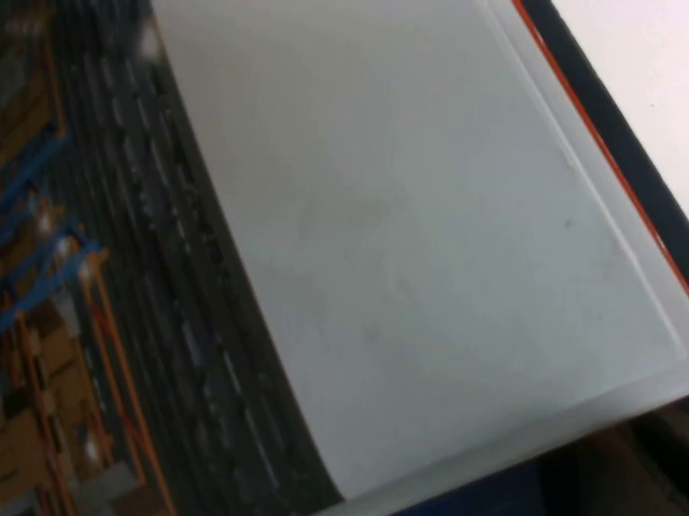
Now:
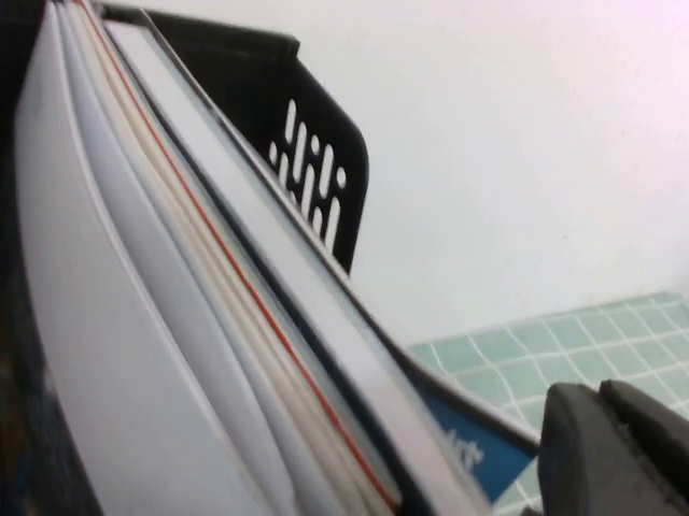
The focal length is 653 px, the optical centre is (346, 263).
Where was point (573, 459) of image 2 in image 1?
on the gripper
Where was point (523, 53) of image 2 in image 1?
out of view
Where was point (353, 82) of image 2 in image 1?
out of view
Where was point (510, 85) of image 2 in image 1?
out of view
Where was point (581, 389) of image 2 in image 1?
on the gripper
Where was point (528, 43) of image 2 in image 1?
out of view
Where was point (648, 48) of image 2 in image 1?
out of view
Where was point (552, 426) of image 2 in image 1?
on the gripper
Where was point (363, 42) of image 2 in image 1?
out of view
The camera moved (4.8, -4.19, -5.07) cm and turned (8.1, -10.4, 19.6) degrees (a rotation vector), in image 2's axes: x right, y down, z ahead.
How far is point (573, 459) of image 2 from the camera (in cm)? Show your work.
Match in image 1: it moves with the camera, so can't triangulate
Depth ≈ 9.8 cm
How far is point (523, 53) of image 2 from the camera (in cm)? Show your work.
Match in image 1: out of view, so can't triangulate
Depth ≈ 40.8 cm
